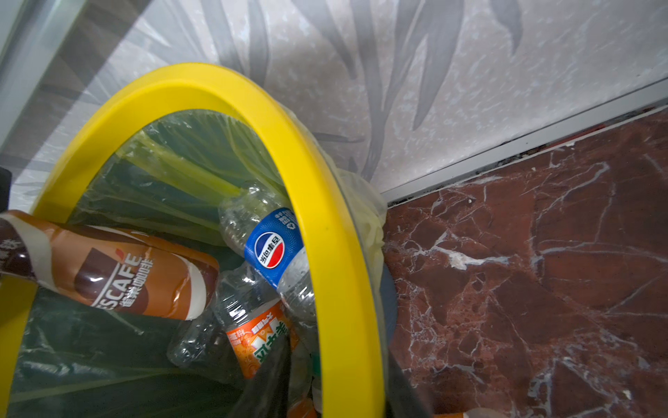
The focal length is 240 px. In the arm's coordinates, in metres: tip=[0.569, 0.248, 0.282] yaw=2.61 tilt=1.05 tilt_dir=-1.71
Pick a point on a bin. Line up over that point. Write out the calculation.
Bin: pixel (179, 87)
Where the gripper would land: (440, 338)
Offset right in the image ~ -0.055 m
Offset up in the image ~ 0.116 m
Image right, in the arm's axes = (cos(yaw), sin(yaw)) = (cos(2.61), sin(2.61)) = (-0.862, 0.507)
Image up, in the arm's axes = (-sin(yaw), cos(yaw)) = (-0.507, -0.862)
Move = offset right * image right + offset up * image up = -0.055 * (-0.862, 0.507) + 0.116 * (-0.507, -0.862) = (-0.011, -0.128) m
Target = tip + move = (0.569, 0.248) + (-0.011, -0.128) = (0.558, 0.120) m
Distance to move = sqrt((-0.011)**2 + (-0.128)**2) = 0.128 m
Lined up to begin with (within 0.02 m)? 0.128 >= 0.02, so no
